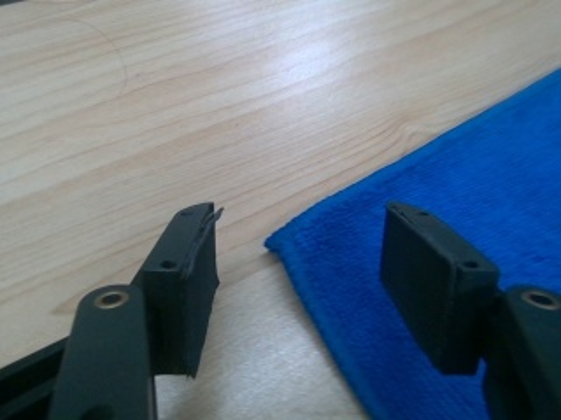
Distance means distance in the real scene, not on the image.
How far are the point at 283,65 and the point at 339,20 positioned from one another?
51 mm

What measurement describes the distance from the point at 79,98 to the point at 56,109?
0.010m

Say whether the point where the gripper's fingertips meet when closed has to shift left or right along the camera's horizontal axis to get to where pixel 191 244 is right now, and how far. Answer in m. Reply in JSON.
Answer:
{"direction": "left", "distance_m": 0.022}

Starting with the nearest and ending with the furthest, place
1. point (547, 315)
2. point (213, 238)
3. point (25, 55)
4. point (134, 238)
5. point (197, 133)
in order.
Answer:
point (547, 315) < point (213, 238) < point (134, 238) < point (197, 133) < point (25, 55)

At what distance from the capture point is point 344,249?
4.20 inches

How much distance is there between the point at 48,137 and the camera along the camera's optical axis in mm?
144

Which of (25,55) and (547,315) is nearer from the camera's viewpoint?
(547,315)

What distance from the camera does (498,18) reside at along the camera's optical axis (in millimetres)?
213

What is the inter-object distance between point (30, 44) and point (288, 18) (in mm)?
129

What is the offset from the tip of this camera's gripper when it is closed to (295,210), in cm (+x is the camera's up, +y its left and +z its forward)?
(0.7, -0.2, 1.9)

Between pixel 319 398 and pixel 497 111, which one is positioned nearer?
pixel 319 398

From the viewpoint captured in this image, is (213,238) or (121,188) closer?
(213,238)

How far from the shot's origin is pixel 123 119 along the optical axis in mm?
151

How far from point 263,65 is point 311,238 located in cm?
9.5

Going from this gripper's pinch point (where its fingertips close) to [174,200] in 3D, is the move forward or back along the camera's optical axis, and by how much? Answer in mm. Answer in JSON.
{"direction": "forward", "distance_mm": 18}

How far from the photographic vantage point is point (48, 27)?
184 millimetres

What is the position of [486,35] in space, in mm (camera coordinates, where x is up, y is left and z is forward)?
(91, -107, 203)

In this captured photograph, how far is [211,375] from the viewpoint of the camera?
10.1cm

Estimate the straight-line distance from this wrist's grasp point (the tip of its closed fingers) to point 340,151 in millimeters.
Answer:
51

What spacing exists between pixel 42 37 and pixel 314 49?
133 millimetres

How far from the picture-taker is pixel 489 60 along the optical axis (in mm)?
190

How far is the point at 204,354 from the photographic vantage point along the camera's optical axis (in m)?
0.104

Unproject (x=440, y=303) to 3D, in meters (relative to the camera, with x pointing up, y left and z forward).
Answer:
(-0.018, -0.031, 0.074)

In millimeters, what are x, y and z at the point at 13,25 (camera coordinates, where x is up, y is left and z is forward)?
(93, 135, 183)

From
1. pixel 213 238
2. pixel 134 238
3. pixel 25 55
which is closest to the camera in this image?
pixel 213 238

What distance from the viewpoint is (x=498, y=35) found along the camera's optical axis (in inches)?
8.01
